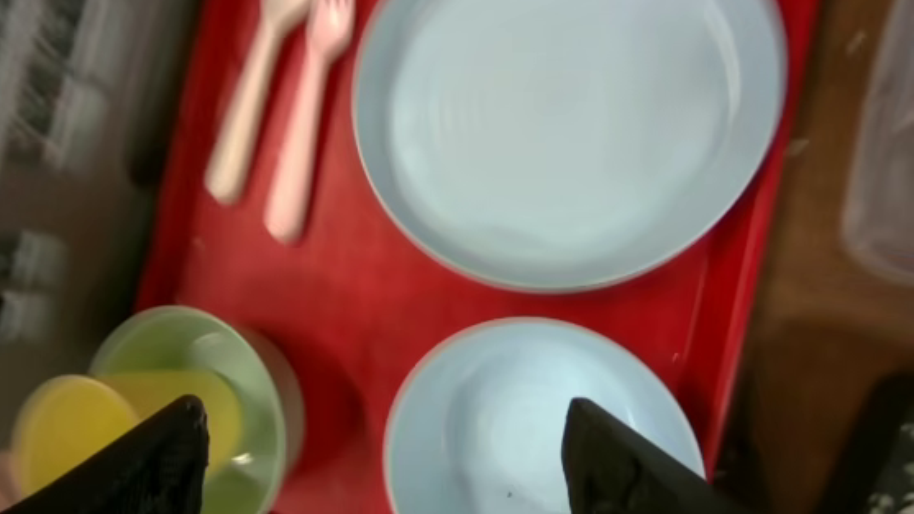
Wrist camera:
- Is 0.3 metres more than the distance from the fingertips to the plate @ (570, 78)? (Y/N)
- Y
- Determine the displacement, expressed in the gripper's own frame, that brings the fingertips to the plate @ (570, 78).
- right: 0.088 metres, up: 0.030 metres and forward: 0.191 metres
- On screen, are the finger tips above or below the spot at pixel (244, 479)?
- above
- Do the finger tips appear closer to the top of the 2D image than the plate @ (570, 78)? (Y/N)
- N
